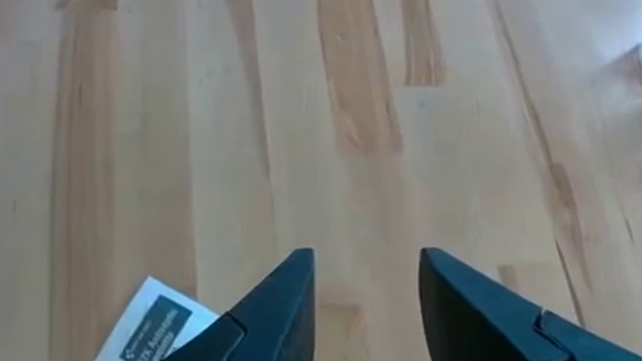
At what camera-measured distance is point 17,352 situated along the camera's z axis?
0.815ft

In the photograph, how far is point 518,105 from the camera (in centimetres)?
35.0

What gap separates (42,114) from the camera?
11.75 inches

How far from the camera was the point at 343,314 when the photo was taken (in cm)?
27.8

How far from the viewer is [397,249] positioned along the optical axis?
0.297 metres

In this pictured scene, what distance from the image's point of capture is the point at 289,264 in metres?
0.096

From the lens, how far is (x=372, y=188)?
0.310 meters

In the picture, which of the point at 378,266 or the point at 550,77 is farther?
the point at 550,77

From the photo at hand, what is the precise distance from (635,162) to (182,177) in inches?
12.04

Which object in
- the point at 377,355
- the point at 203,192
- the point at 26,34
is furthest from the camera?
the point at 26,34

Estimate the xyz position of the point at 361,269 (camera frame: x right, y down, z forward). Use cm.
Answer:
(2.4, 5.1, 28.9)

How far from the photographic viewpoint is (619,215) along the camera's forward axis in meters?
0.327

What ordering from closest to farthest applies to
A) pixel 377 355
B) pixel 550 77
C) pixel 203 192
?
1. pixel 377 355
2. pixel 203 192
3. pixel 550 77

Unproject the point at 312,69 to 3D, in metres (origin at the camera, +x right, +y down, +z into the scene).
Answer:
(-0.005, -0.074, 0.338)

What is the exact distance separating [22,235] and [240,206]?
0.383 feet

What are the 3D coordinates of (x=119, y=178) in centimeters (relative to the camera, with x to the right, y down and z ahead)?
(-11.6, -0.1, 29.0)

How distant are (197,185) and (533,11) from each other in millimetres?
287

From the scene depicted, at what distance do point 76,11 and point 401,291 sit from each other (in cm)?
27.2

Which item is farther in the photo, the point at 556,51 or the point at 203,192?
the point at 556,51

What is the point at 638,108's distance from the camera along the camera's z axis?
36.5 cm

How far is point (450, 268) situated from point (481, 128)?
0.264 meters

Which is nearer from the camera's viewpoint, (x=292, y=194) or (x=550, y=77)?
(x=292, y=194)

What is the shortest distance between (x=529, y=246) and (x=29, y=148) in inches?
11.94
